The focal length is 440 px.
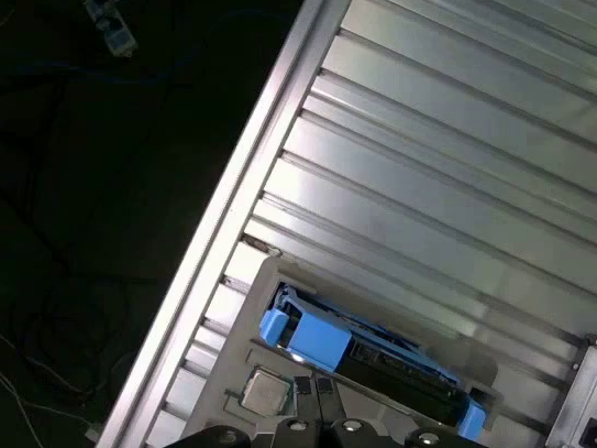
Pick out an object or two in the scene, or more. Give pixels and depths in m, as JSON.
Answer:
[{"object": "grey holder", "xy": [258, 393], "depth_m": 0.347}, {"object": "disk", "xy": [395, 369], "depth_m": 0.218}]

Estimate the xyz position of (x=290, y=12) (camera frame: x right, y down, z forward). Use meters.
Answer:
(-0.022, -0.601, 1.241)

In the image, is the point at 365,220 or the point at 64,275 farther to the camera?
the point at 64,275

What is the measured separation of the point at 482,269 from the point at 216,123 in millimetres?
977

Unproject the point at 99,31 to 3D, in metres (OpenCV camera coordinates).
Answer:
(-0.563, -0.545, 1.206)

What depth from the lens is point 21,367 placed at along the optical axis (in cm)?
117.2

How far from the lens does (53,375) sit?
117.3 centimetres

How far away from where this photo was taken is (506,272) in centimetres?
37.9

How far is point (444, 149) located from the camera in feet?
1.258

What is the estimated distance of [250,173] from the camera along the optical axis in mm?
379

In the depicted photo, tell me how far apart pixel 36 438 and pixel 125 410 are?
1089mm

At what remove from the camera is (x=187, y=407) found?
36.4 cm

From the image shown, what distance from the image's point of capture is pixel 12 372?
1171mm

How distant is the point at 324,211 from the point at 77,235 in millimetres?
1032

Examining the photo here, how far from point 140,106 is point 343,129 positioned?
0.991 m

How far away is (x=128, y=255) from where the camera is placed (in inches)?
46.80

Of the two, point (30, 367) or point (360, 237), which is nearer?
point (360, 237)
